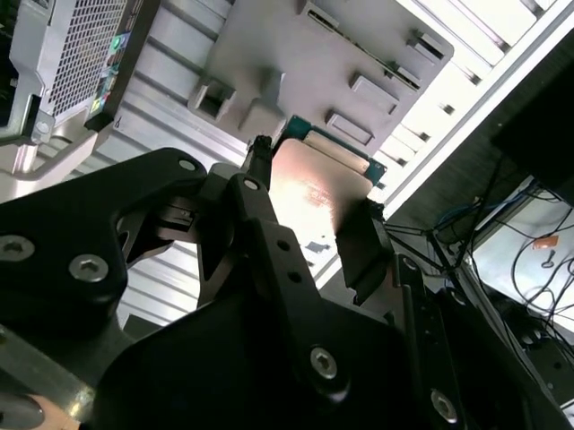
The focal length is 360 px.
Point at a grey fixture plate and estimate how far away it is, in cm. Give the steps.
Position in the image: (265, 35)
Edges: (209, 58), (429, 82)
Apparent size = √((429 − 209)² + (82 − 58)²) = 221 px
Actual size ≈ 23.7 cm
Depth = focal length × actual size ÷ apparent size = 360 × 23.7 ÷ 221 = 38.6 cm
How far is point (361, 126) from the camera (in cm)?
41.0
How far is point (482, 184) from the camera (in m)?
1.414
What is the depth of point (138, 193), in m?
0.086
